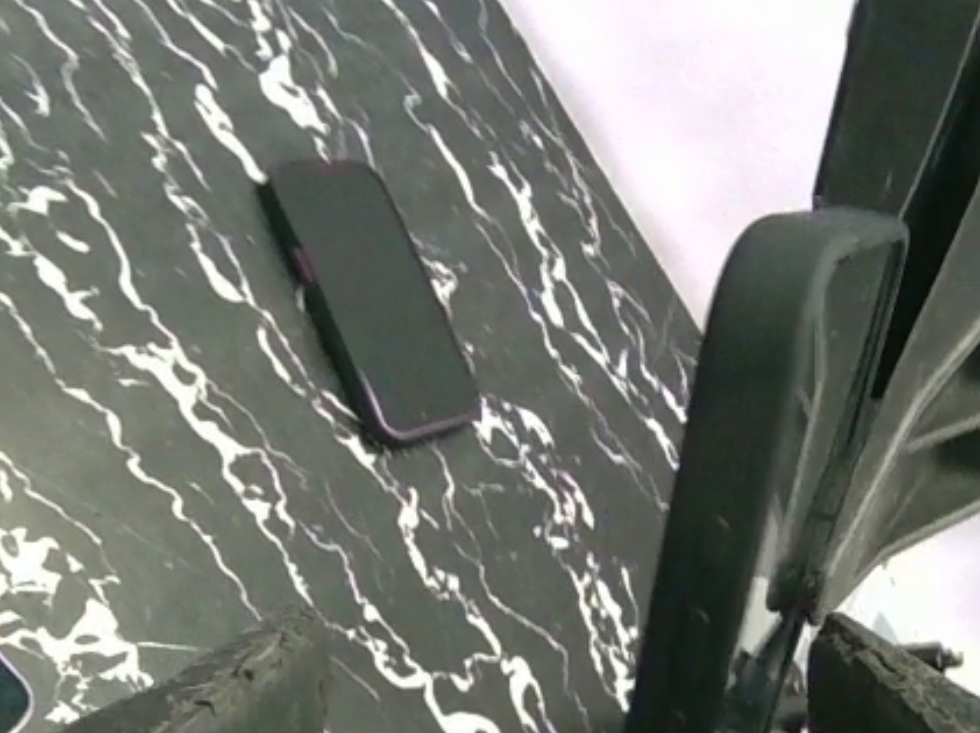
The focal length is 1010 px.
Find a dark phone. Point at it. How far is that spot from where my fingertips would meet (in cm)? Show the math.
Where the fingertips would meet: at (564, 623), depth ≈ 14.9 cm
Dark phone: at (396, 354), depth ≈ 50.5 cm
Forward = object depth − fingertip depth = 50.5 − 14.9 = 35.6 cm
Right of the fingertips ≈ -8.9 cm
Down from the fingertips ≈ -9.2 cm
Distance = √(forward² + right² + down²) = √(35.6² + (-8.9)² + (-9.2)²) = 37.8 cm
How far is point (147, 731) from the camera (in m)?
0.093
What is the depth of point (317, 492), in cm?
46.0
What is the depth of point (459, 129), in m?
0.618
